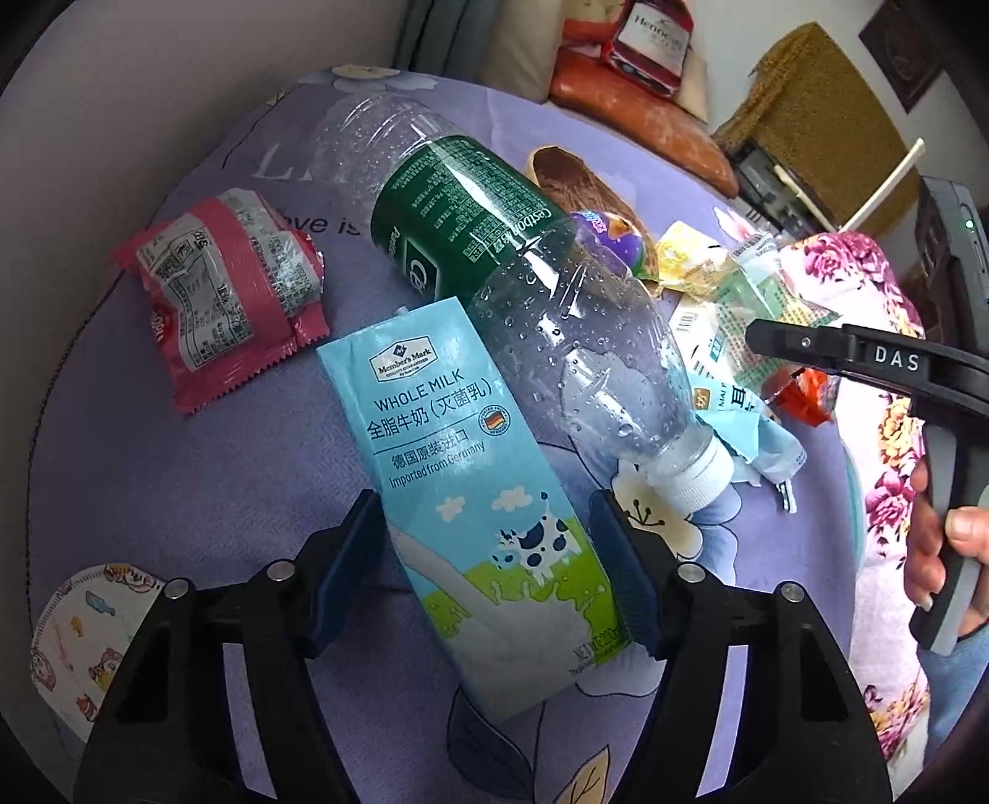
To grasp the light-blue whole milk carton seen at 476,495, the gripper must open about 4.6 centimeters.
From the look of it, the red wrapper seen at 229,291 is 10.8 centimeters from the camera.
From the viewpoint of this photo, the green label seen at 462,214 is 10.7 centimeters away.
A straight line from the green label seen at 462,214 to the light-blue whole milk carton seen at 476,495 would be 8.2 centimeters long.
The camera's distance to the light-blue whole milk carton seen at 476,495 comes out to 9.3 centimeters.
